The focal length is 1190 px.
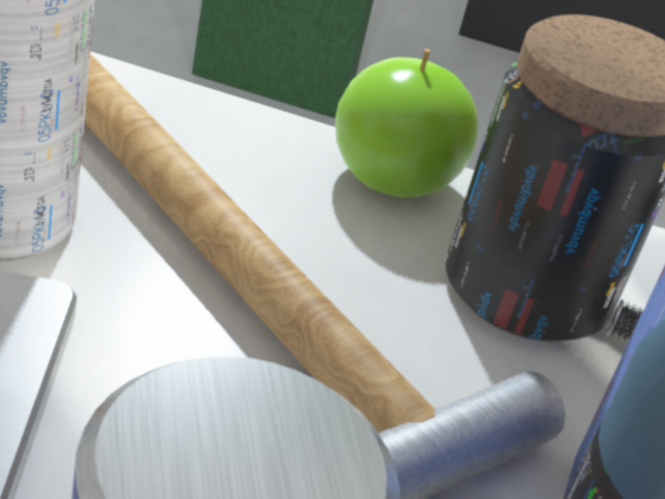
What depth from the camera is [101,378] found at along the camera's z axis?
43.1 cm

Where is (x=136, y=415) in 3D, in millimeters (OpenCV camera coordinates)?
(-45, 38, 270)

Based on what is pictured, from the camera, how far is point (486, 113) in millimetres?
2575

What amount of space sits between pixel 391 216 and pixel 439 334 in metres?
0.081

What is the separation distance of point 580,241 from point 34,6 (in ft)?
0.723

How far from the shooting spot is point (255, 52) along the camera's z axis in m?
2.389

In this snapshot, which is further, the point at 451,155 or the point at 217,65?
the point at 217,65

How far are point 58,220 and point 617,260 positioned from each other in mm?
223

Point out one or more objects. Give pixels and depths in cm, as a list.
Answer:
- hammer [316, 323]: 44.2 cm
- jar [571, 175]: 44.4 cm

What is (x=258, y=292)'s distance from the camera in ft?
1.505

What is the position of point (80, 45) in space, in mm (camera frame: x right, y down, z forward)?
(-92, -75, 432)

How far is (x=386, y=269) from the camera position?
20.33 inches

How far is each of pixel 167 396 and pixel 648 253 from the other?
0.348m

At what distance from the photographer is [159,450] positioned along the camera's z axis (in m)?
0.263

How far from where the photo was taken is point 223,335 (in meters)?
0.462

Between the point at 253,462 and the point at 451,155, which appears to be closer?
the point at 253,462

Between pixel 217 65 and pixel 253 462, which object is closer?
pixel 253 462

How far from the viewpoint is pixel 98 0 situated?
2.637m
